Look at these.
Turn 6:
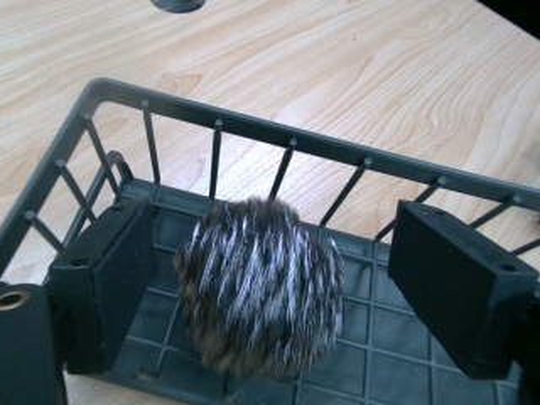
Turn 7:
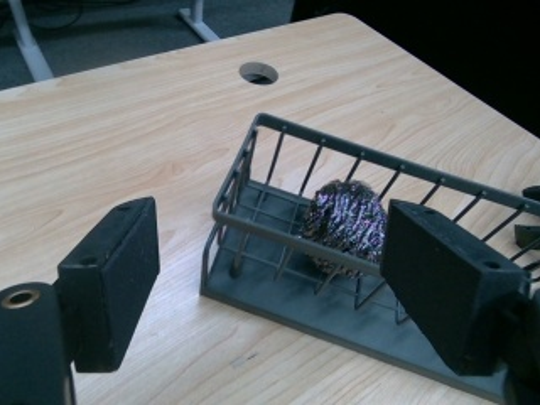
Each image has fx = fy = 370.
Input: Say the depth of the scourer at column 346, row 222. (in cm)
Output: 21.8 cm
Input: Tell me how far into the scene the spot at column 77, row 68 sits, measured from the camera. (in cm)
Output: 135.3 cm
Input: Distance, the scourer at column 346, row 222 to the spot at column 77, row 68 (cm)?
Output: 148.4 cm
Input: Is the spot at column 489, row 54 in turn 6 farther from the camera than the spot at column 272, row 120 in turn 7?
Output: Yes
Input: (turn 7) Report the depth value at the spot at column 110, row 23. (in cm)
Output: 159.6 cm
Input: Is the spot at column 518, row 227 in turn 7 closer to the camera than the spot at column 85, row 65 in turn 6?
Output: No
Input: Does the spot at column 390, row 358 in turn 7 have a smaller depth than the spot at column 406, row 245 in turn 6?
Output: No
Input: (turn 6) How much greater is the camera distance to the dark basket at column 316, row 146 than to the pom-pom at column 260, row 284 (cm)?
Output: 2.2 cm
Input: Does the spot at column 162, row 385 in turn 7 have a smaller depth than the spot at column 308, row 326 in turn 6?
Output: No
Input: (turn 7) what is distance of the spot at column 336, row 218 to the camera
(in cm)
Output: 21.9 cm
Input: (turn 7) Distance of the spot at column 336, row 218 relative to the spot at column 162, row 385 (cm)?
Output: 15.1 cm
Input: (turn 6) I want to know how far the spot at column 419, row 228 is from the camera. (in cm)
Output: 9.2 cm
